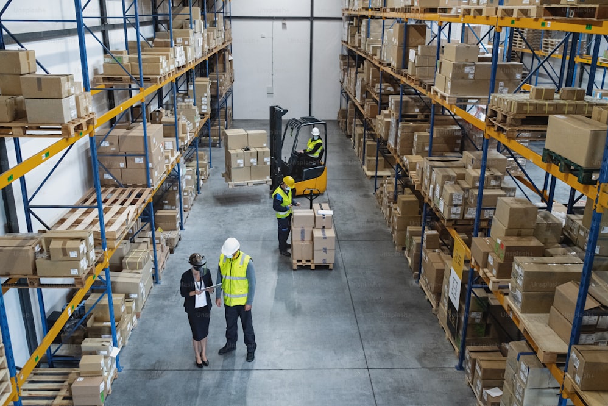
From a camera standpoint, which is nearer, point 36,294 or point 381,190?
point 36,294

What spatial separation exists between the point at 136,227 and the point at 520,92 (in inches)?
278

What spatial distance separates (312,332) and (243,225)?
4627 millimetres

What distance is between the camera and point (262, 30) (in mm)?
22473

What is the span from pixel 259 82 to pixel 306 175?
1065 centimetres

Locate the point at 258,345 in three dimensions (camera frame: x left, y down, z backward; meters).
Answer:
(0.71, 2.19, -7.92)

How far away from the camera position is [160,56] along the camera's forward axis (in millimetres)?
9525

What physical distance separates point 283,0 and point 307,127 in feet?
18.2

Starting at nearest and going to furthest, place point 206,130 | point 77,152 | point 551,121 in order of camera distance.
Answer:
point 551,121
point 77,152
point 206,130

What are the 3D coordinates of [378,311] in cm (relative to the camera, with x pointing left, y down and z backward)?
(-128, 187, -887)

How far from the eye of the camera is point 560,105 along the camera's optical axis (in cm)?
564

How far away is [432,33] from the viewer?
1262 centimetres

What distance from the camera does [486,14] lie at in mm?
6232

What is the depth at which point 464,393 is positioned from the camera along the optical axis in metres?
6.90

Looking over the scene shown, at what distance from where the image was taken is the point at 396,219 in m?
11.1

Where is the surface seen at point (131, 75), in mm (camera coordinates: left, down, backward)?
(2937, -2170, -8751)

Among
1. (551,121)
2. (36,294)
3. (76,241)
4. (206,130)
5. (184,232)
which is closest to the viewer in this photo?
(551,121)

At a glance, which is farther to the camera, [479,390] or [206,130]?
[206,130]

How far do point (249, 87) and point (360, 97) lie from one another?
26.3 feet

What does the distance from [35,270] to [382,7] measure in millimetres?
9951

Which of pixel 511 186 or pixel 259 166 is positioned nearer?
pixel 511 186

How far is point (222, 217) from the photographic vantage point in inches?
505

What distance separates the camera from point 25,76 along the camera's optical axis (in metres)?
5.55
